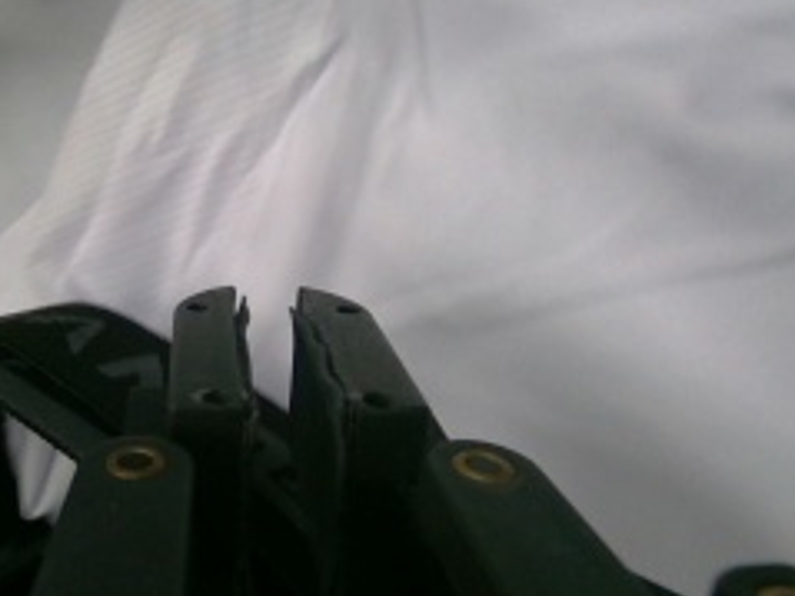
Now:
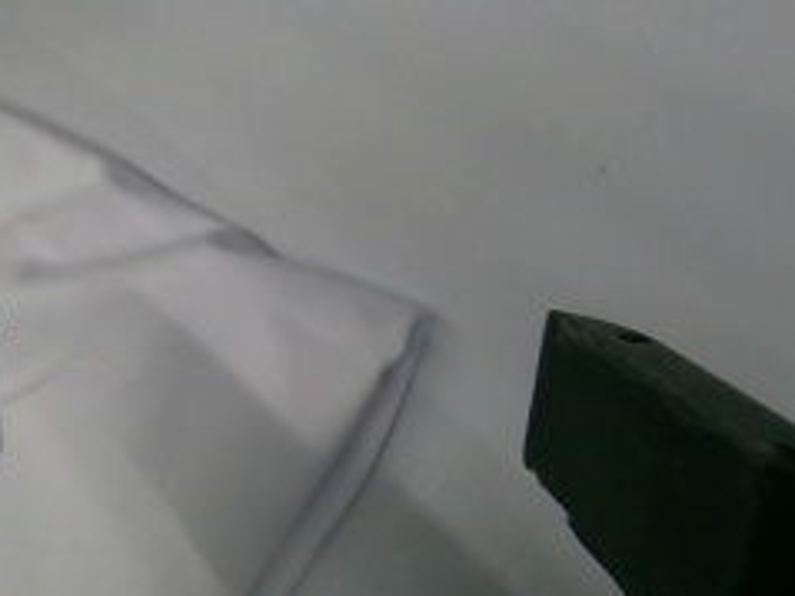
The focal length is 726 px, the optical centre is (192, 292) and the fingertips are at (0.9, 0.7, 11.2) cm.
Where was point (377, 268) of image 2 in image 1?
out of view
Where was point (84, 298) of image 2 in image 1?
out of view
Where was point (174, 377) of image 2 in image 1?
out of view
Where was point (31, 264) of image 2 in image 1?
[788, 94]
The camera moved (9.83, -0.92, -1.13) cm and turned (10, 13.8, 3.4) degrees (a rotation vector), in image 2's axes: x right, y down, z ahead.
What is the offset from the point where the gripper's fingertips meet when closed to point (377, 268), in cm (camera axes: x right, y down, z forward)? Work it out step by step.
Same point in image 1: out of view, so can't triangulate
Estimated depth ≈ 14.0 cm
Right of the camera = (x − centre x) × depth ÷ focal length = (377 − 192) × 14.0 ÷ 726 = 3.6 cm
Down from the camera = (y − centre y) × depth ÷ focal length = (268 − 292) × 14.0 ÷ 726 = -0.5 cm
From the fingertips = (right, down, depth) − fingertips = (3.6, -0.5, 14.0) − (0.9, 0.7, 11.2) = (2.7, -1.2, 2.8) cm
Between the fingers? no
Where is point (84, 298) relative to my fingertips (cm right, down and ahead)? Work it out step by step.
Same point in image 1: out of view, so can't triangulate
Estimated depth ≈ 15.1 cm
Right of the camera = (x − centre x) × depth ÷ focal length = (84 − 192) × 15.1 ÷ 726 = -2.2 cm
Down from the camera = (y − centre y) × depth ÷ focal length = (298 − 292) × 15.1 ÷ 726 = 0.1 cm
From the fingertips = (right, down, depth) − fingertips = (-2.2, 0.1, 15.1) − (0.9, 0.7, 11.2) = (-3.1, -0.6, 3.9) cm
Between the fingers? no
